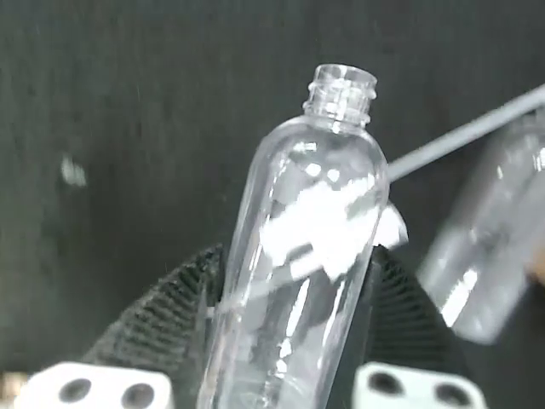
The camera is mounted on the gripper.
### what is distance of the point at (402, 180) to the camera
A rough figure will do.
187 mm.

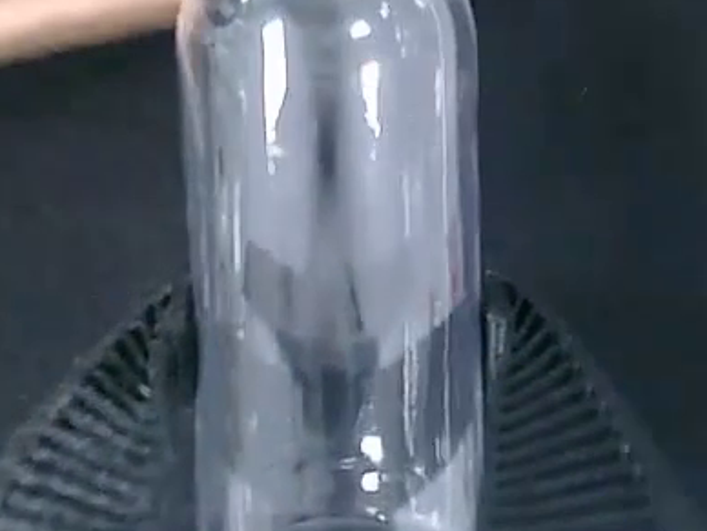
### what is distance of the point at (631, 31) to the camera
A rough figure will do.
222 mm.

